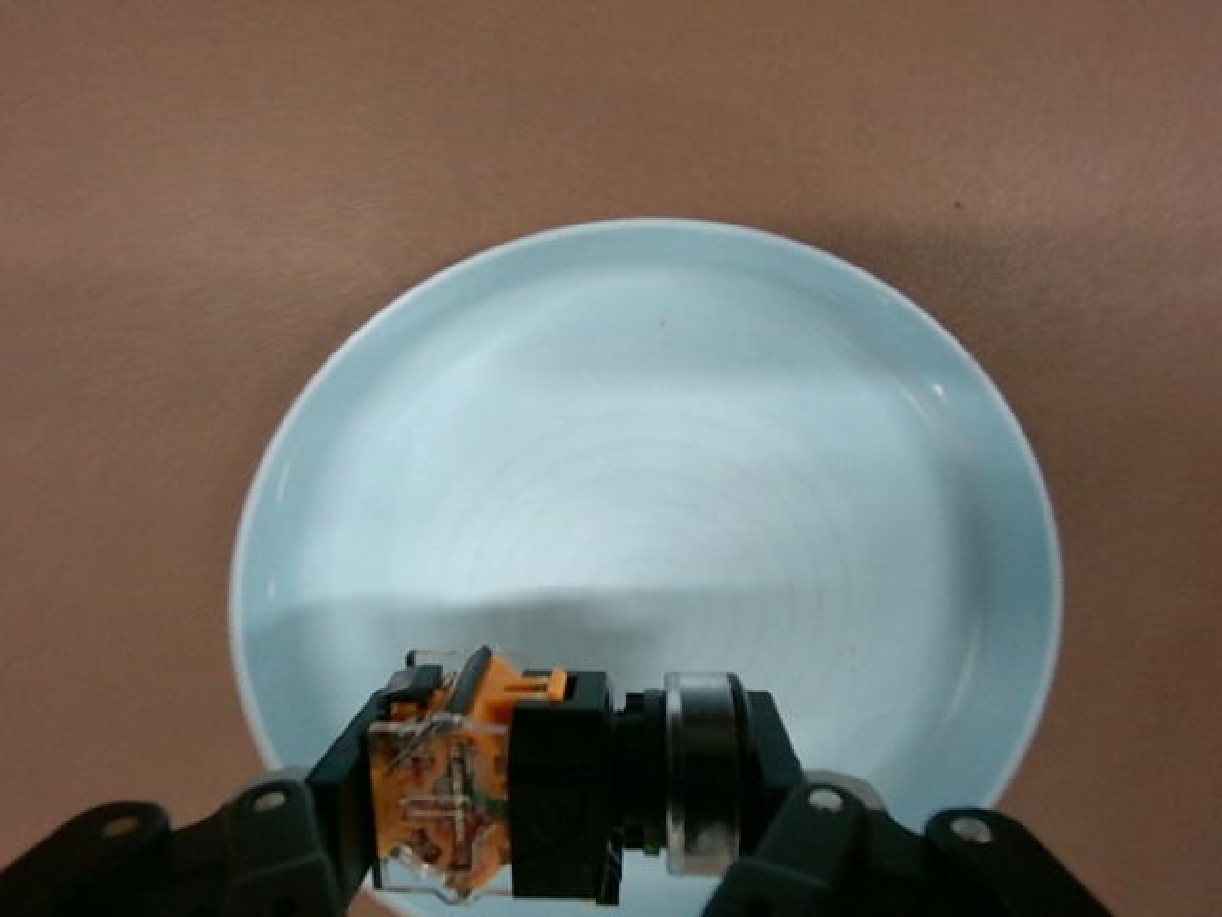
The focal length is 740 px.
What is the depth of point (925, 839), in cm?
10.7
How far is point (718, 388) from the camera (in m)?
0.166
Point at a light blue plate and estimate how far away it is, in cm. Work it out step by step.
Pixel: (642, 449)
Opposite edges: (258, 471), (1054, 547)
Size in pixels = √((1054 - 258)² + (547 - 471)²) = 800 px
Physical size ≈ 17.3 cm
Depth = focal length × physical size / size in pixels = 740 × 17.3 / 800 = 16.0 cm
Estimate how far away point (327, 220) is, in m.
0.162
